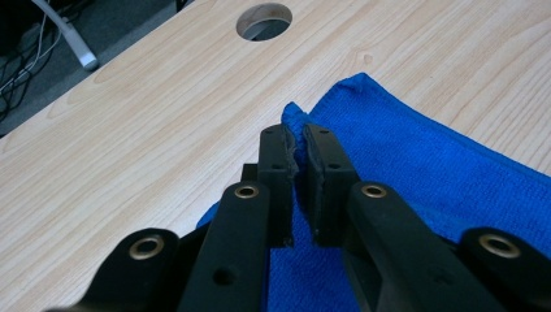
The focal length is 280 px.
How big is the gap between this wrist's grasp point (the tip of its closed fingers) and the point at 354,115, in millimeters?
84

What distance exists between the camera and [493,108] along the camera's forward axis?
0.170 metres

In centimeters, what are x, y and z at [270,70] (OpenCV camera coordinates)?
(-0.4, -6.6, 21.7)

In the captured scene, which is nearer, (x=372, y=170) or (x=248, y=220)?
(x=248, y=220)

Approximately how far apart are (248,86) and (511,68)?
176 millimetres

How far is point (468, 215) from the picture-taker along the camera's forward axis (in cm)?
14.3

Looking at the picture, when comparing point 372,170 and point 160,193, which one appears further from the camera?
point 160,193

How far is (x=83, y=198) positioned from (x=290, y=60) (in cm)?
17.8

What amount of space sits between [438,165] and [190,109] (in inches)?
6.70

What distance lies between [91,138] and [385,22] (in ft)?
0.807

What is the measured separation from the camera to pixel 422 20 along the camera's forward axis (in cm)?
21.4

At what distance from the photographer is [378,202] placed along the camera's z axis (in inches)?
2.83

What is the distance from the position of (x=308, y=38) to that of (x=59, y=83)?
1548 millimetres

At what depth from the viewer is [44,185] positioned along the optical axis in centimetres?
20.3

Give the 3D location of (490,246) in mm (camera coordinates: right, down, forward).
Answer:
(47, 20, 61)

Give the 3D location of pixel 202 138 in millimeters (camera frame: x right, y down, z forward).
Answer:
(-52, -13, 198)

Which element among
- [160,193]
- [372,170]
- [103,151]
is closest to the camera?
[372,170]

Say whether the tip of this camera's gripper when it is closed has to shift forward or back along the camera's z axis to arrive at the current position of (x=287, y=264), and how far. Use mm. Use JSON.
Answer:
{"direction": "forward", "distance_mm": 31}

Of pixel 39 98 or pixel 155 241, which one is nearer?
pixel 155 241

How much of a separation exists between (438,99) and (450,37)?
59 mm

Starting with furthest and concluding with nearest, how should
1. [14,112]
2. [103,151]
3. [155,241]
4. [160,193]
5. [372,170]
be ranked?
[14,112] → [103,151] → [160,193] → [372,170] → [155,241]

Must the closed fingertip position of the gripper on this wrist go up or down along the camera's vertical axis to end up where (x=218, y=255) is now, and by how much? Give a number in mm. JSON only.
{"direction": "down", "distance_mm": 18}

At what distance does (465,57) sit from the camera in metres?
0.191

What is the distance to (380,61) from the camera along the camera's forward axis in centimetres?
20.3

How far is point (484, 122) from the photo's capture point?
16.7 cm

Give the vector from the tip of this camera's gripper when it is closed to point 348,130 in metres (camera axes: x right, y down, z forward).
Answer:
(0.036, -0.018, 0.065)

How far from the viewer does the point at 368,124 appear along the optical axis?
176 mm
